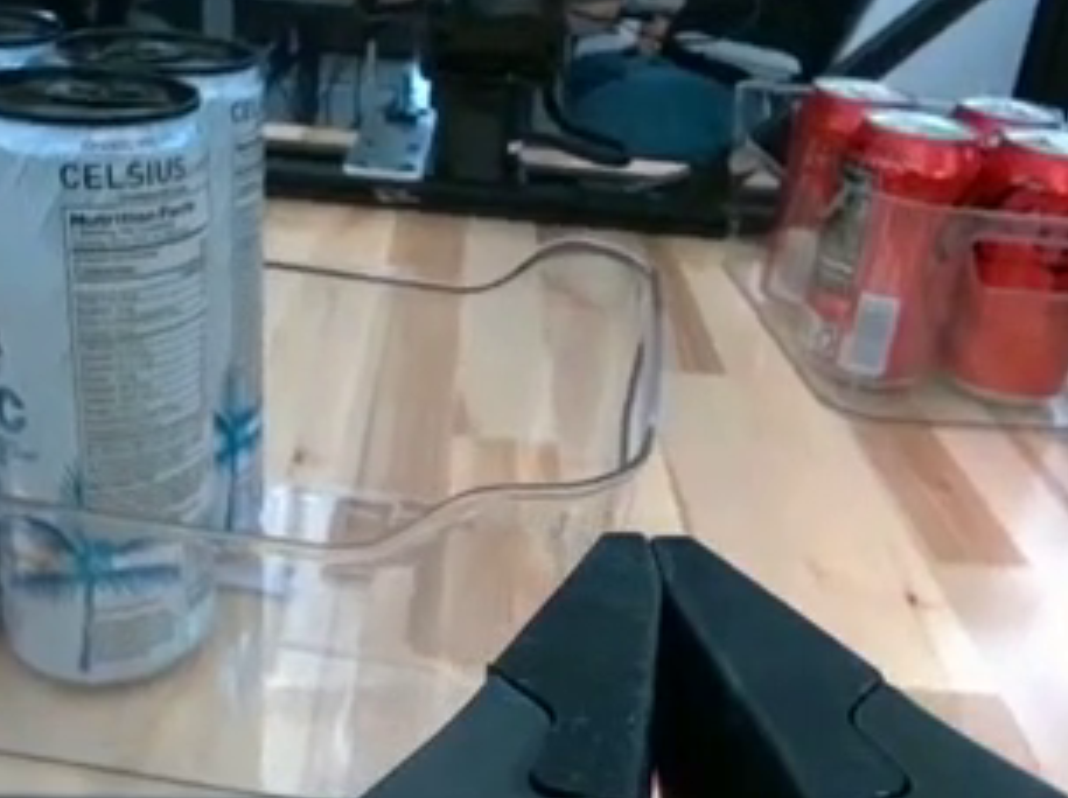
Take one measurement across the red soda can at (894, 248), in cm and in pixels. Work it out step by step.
Actual size ~ 6.7 cm
Opposite edges: (822, 233), (959, 263)
Size in pixels = sqrt((959 - 822)**2 + (263 - 233)**2) = 140 px
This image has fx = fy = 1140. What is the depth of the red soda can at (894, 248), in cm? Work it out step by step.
Distance from the camera = focal length * actual size / size in pixels = 1140 * 6.7 / 140 = 54.6 cm
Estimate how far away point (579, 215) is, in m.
0.623
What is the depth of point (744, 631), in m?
0.083
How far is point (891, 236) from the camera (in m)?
0.506
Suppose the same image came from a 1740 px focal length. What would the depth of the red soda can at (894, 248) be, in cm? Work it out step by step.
Distance from the camera = focal length * actual size / size in pixels = 1740 * 6.7 / 140 = 83.3 cm
